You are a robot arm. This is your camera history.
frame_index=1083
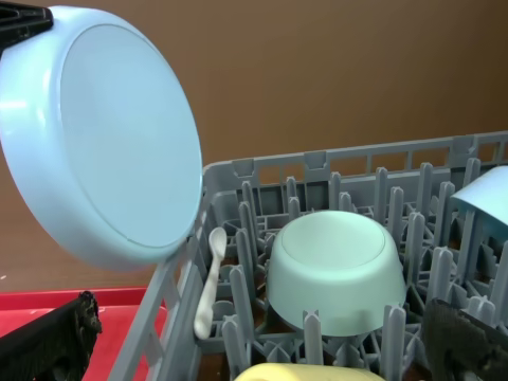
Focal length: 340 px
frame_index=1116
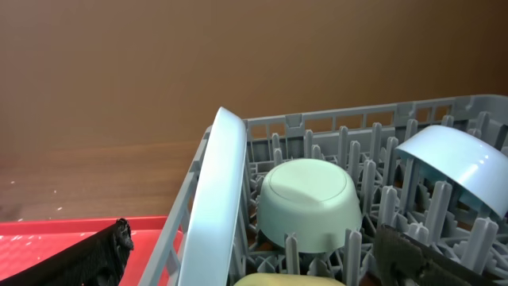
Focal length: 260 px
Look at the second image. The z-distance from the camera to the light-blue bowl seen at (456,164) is 0.245 m.
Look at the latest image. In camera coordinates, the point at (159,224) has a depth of 0.368 m.
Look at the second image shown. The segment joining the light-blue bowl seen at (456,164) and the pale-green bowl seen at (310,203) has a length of 0.144 m.
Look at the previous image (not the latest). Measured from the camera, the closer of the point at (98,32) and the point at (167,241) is the point at (98,32).
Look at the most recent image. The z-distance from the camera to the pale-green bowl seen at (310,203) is 0.247 m.
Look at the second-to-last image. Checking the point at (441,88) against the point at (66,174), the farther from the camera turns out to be the point at (441,88).
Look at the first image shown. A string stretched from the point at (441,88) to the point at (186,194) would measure 0.467 m.
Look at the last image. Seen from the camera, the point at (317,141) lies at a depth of 0.443 m.
